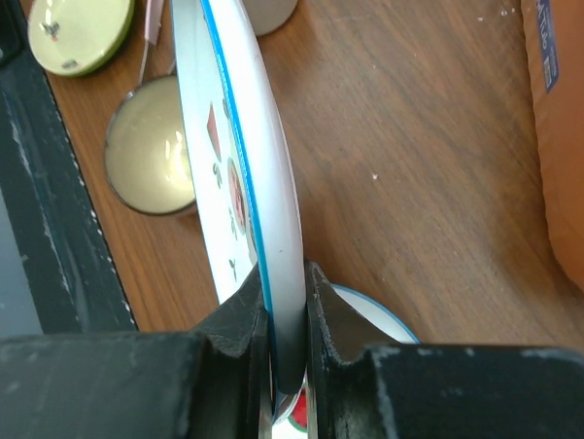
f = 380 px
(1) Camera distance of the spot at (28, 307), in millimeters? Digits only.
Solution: 433
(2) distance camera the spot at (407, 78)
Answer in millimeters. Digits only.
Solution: 347
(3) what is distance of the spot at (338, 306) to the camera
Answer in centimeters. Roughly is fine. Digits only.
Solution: 10
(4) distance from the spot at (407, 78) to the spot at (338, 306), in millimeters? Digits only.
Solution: 306
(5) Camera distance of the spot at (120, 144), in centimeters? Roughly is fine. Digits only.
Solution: 36
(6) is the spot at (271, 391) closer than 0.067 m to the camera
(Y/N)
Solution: N.
